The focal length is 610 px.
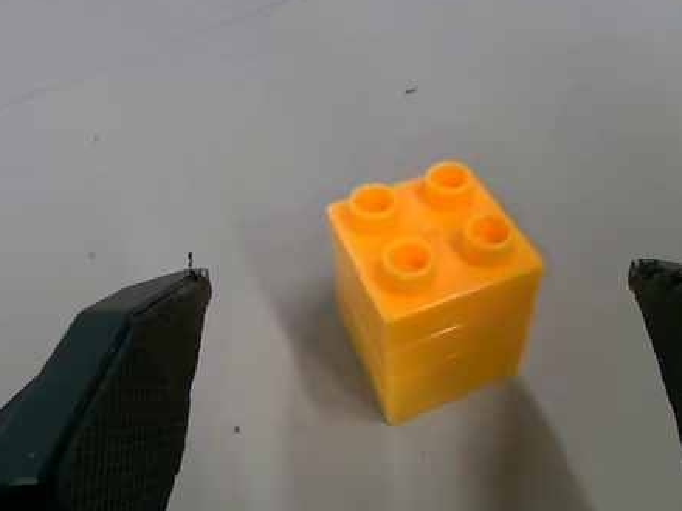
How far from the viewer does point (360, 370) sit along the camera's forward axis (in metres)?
0.145

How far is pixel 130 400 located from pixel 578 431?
10.0 cm

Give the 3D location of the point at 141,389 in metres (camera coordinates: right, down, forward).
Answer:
(-0.023, 0.016, 0.073)

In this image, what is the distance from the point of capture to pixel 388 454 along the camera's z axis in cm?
13.3

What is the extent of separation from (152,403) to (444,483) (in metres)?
0.075

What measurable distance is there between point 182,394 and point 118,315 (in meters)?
0.018

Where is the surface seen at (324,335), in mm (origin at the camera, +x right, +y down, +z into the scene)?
(-4, 19, 151)

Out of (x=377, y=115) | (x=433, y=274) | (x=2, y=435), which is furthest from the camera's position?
(x=377, y=115)

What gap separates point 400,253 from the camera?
11.9 centimetres

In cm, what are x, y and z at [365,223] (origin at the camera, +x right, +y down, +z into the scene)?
(0.5, -0.7, 12.4)

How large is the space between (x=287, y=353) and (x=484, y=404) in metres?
0.048

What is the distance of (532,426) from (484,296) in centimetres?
3.7

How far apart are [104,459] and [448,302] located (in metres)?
0.067

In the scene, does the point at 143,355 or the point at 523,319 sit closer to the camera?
the point at 143,355

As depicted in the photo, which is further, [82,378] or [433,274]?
[433,274]

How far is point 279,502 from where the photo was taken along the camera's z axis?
5.02 inches

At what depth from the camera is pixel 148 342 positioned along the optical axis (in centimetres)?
7.5

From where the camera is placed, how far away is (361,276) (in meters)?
0.119

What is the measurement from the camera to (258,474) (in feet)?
0.431

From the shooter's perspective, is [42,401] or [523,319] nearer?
[42,401]

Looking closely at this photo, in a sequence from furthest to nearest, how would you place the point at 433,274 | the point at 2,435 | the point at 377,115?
the point at 377,115 → the point at 433,274 → the point at 2,435

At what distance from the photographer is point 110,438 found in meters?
0.066

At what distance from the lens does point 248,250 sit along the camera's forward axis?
173 millimetres
